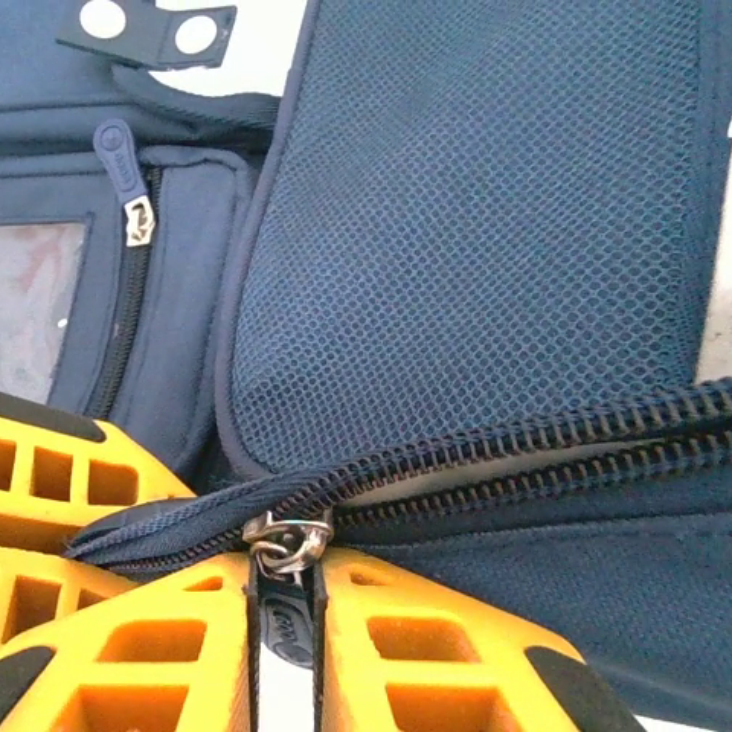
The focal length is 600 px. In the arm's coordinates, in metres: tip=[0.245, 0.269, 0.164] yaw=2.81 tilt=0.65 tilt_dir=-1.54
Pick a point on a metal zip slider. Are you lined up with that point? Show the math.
Metal zip slider: pixel (290, 539)
Going straight down, the gripper lands at: (298, 590)
Gap right in the image ~ -0.001 m
Gap up in the image ~ 0.008 m
Image right, in the arm's axes = (cos(yaw), sin(yaw)) = (cos(2.81), sin(2.81)) = (-0.946, 0.326)
Image up, in the arm's axes = (-sin(yaw), cos(yaw)) = (-0.326, -0.946)
Move = gap right * image right + gap up * image up = -0.001 * (-0.946, 0.326) + 0.008 * (-0.326, -0.946) = (-0.002, -0.008) m
Target = tip + move = (0.245, 0.269) + (-0.002, -0.008) = (0.243, 0.261) m
Distance to move = sqrt((-0.002)**2 + (-0.008)**2) = 0.008 m
Lined up (within 0.02 m)? 0.008 < 0.02, so yes
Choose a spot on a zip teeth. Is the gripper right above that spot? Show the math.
Zip teeth: pixel (565, 443)
Going straight down, the gripper lands at: (298, 590)
Gap right in the image ~ 0.039 m
Gap up in the image ~ 0.023 m
Image right, in the arm's axes = (cos(yaw), sin(yaw)) = (cos(2.81), sin(2.81)) = (-0.946, 0.326)
Image up, in the arm's axes = (-sin(yaw), cos(yaw)) = (-0.326, -0.946)
Move = gap right * image right + gap up * image up = 0.039 * (-0.946, 0.326) + 0.023 * (-0.326, -0.946) = (-0.044, -0.009) m
Target = tip + move = (0.245, 0.269) + (-0.044, -0.009) = (0.201, 0.260) m
Distance to move = sqrt((-0.044)**2 + (-0.009)**2) = 0.045 m
Lined up (within 0.02 m)? 0.045 >= 0.02, so no
